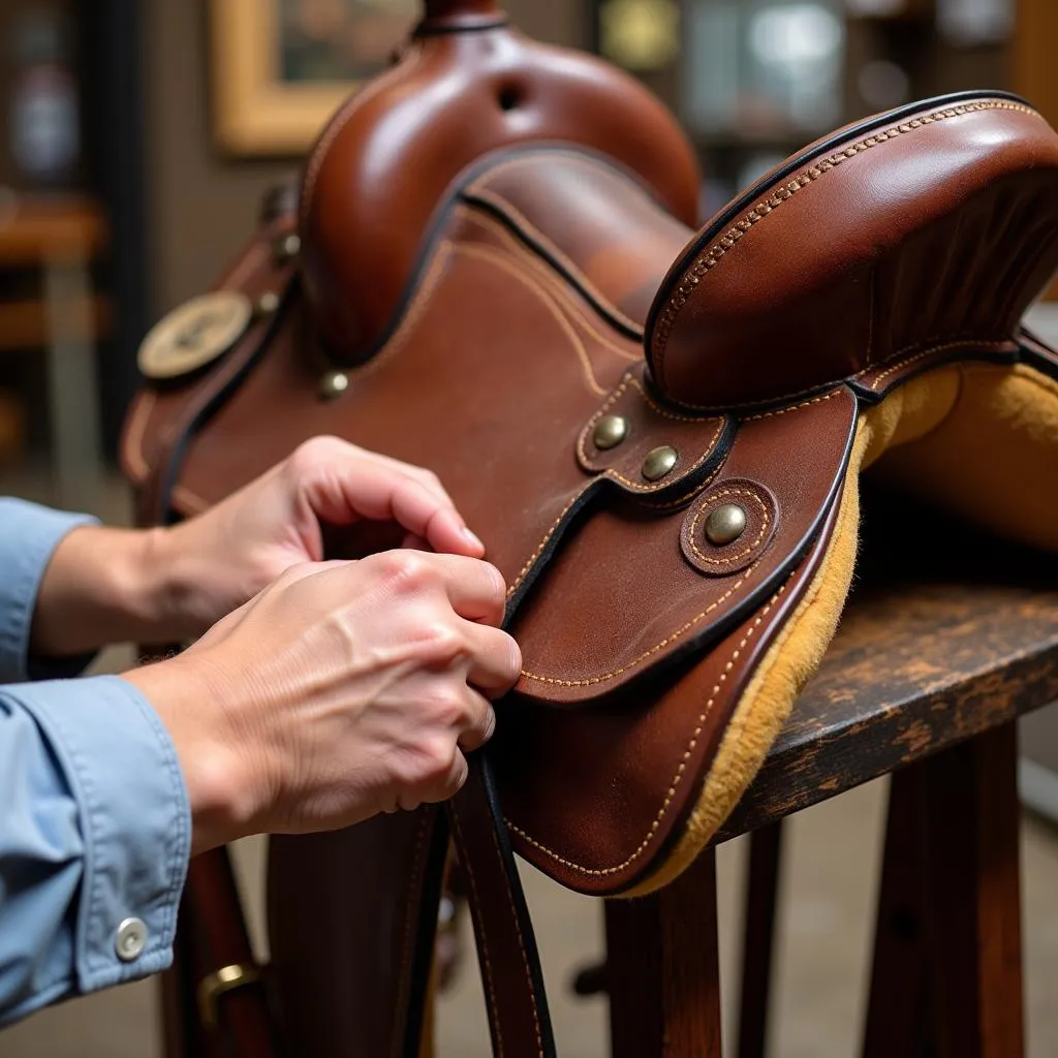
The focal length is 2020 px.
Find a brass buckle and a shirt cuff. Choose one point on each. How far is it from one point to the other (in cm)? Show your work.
Brass buckle: pixel (222, 986), depth ≈ 88.9 cm
Shirt cuff: pixel (120, 822), depth ≈ 64.4 cm
Offset in the image plane ≈ 10.8 cm
Depth offset = 88.9 - 64.4 = 24.5 cm
Total distance = √(offset in the image plane² + depth offset²) = √(10.8² + 24.5²) = 26.8 cm
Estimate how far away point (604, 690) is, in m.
0.691
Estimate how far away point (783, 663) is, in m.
0.671
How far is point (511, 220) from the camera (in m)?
0.937
